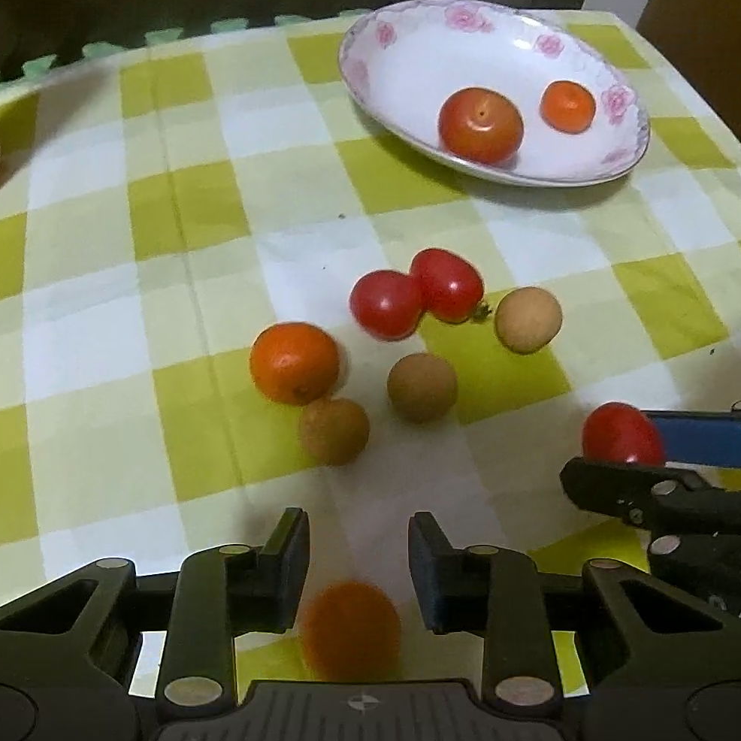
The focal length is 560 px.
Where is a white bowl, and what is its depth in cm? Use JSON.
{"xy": [411, 52], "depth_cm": 30.3}
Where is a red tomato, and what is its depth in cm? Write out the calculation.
Position in the image: (386, 300)
Edge pixels: (352, 293), (420, 316)
Apparent span = sqrt((420 - 352)^2 + (316 - 293)^2) = 72 px
True span: about 2.9 cm
Depth = focal length * true span / apparent span = 560 * 2.9 / 72 = 22.6 cm
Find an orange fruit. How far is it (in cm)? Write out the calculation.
Position in the image: (294, 358)
Edge pixels: (249, 364), (339, 364)
Apparent span = 339 - 249 = 90 px
True span: about 3.2 cm
Depth = focal length * true span / apparent span = 560 * 3.2 / 90 = 19.9 cm
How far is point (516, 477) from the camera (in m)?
0.212
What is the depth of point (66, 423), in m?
0.199
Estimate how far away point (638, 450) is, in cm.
17.0
